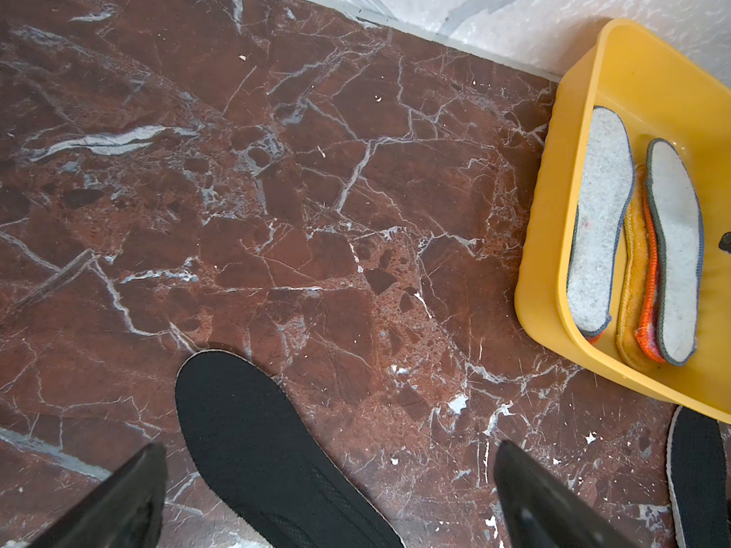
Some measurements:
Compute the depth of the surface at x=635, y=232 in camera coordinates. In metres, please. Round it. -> 0.41 meters
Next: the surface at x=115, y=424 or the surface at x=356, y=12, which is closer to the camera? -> the surface at x=115, y=424
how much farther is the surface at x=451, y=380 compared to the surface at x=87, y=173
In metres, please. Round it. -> 0.08 meters
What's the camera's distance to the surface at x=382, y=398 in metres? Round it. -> 0.29 meters
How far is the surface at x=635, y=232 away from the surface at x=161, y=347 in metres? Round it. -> 0.51 meters
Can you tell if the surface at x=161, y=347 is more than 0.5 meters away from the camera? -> no
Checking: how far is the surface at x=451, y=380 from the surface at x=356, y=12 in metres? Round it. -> 0.38 meters
